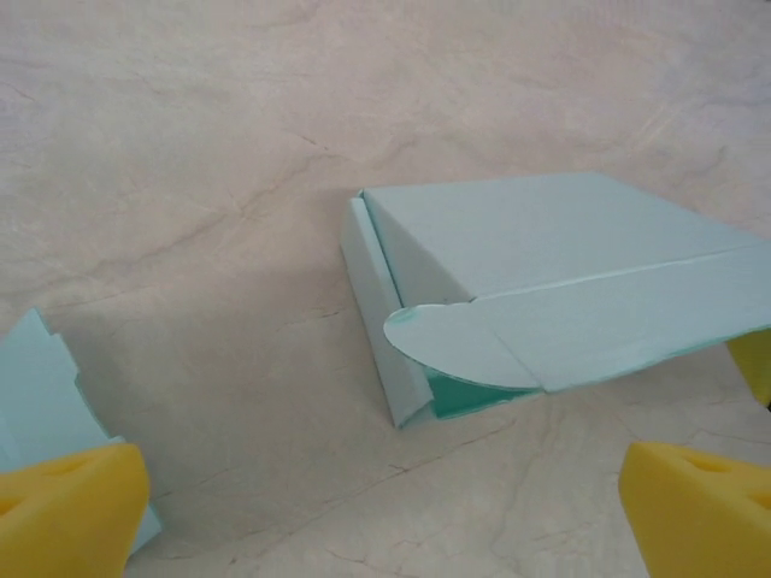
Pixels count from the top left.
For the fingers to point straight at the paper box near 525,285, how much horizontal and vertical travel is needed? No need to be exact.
The move is 2 inches to the right and 0 inches up.

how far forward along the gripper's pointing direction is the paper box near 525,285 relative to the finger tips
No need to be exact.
Estimated 3 inches.

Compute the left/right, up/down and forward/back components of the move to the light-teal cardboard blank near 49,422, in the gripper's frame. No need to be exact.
The TCP reaches the light-teal cardboard blank near 49,422 after a tool-frame translation of 5 inches to the left, 2 inches down and 3 inches forward.

